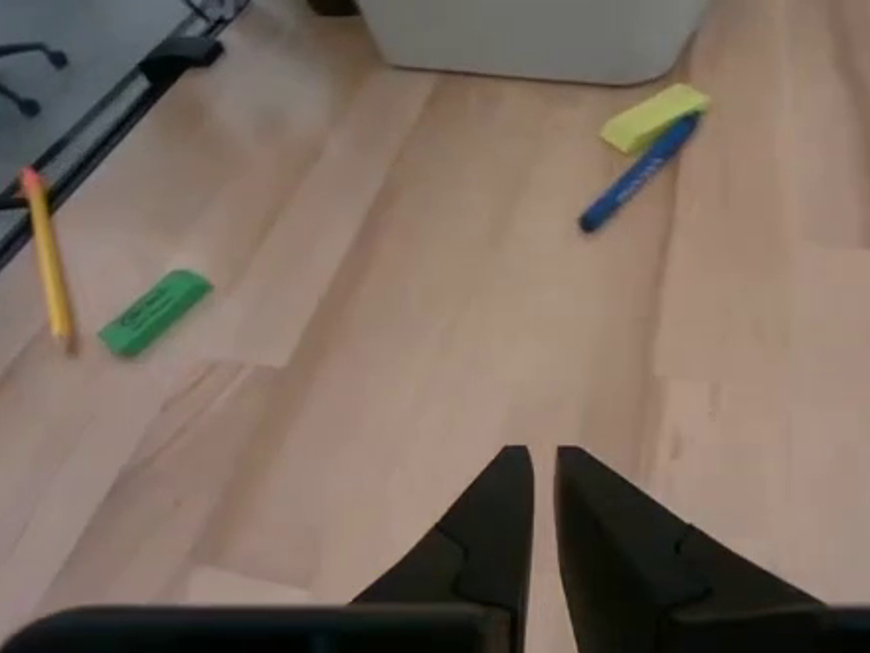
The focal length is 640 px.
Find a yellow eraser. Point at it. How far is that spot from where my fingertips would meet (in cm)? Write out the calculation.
Where the fingertips would meet: at (553, 471), depth ~ 10.9 cm
Yellow eraser: at (645, 119), depth ~ 29.6 cm
Ahead = object depth - fingertip depth = 29.6 - 10.9 = 18.7 cm
Right of the fingertips ~ 6.1 cm
Down from the fingertips ~ -13.1 cm
Straight-line distance = sqrt(ahead**2 + right**2 + down**2) = sqrt(18.7**2 + 6.1**2 + (-13.1)**2) = 23.6 cm
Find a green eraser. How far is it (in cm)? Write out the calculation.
Location: (180, 289)
Opposite edges: (109, 350), (199, 275)
Span in pixels = sqrt((199 - 109)**2 + (350 - 275)**2) = 117 px
Real span ~ 4.9 cm
Depth = focal length * real span / span in pixels = 640 * 4.9 / 117 = 26.8 cm
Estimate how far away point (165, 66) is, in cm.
44.7
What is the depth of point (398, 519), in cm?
20.3
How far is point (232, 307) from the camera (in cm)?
28.1
